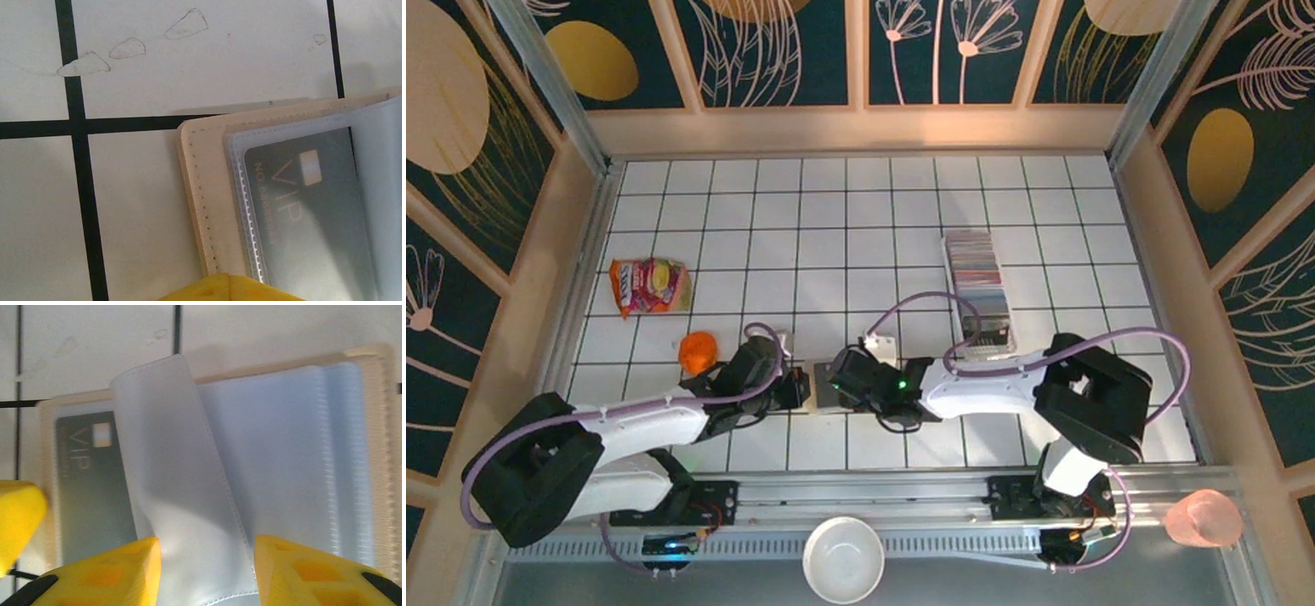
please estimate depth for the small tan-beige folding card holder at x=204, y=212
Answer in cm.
9.5 cm.

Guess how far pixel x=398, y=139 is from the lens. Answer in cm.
11.6 cm.

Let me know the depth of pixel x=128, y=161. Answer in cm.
9.2 cm.

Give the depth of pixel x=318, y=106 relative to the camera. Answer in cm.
12.4 cm.

